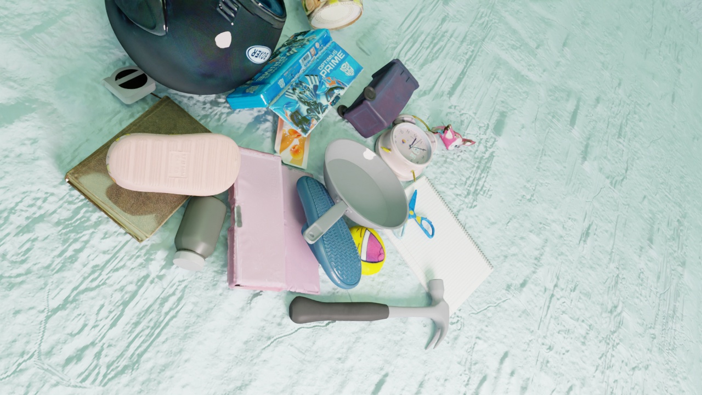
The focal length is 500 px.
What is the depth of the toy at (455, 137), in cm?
113.3
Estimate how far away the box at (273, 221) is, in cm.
82.7
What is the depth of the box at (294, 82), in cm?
93.5
